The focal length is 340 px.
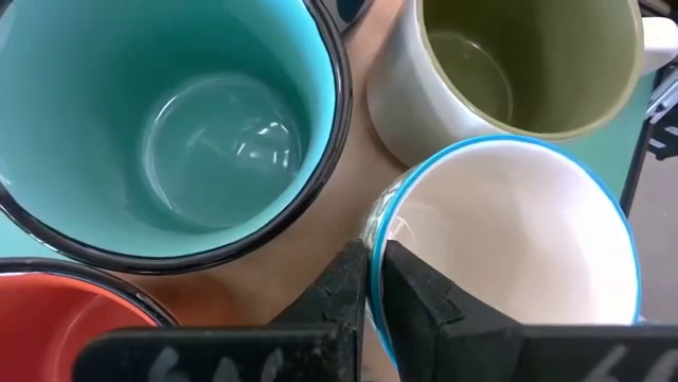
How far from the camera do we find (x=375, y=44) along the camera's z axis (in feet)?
0.71

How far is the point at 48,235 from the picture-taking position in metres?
0.10

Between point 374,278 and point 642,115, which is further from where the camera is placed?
point 642,115

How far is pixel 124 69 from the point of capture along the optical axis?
0.473ft

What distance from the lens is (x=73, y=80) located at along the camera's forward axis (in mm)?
124

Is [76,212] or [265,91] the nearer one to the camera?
[76,212]

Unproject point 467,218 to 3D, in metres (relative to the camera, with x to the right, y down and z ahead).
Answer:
(0.054, 0.010, 0.148)

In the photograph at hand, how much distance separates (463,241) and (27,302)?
0.556 feet

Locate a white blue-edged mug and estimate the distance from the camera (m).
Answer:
(509, 249), 0.142 m

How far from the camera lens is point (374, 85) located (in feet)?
0.62

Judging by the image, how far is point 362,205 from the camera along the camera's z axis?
0.667 ft

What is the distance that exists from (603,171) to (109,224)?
1.535 feet

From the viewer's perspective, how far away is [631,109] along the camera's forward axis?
40.3 centimetres

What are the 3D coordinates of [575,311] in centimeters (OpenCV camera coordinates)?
(8.3, 4.2, 12.1)

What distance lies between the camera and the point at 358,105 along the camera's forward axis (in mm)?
210

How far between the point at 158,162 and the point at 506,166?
0.549 feet

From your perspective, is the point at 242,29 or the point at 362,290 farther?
the point at 242,29

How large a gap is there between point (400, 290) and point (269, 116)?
0.467 ft
